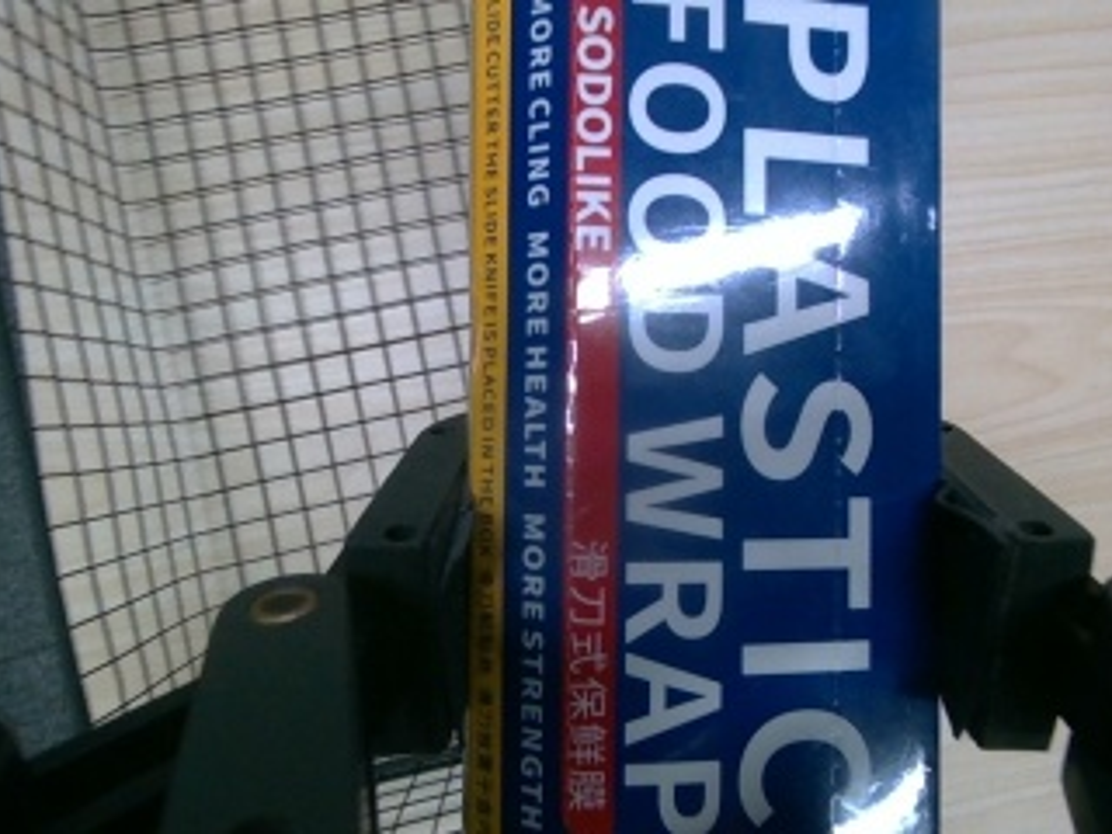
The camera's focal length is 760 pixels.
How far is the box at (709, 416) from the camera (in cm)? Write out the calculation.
Real size ≈ 5.2 cm
Endpoints: (474, 416), (936, 416)
Size in pixels = 936 - 474 = 462 px
Depth = focal length × real size / size in pixels = 760 × 5.2 / 462 = 8.6 cm
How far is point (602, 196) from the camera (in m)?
0.081
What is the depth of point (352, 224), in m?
0.262
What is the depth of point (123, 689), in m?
0.258
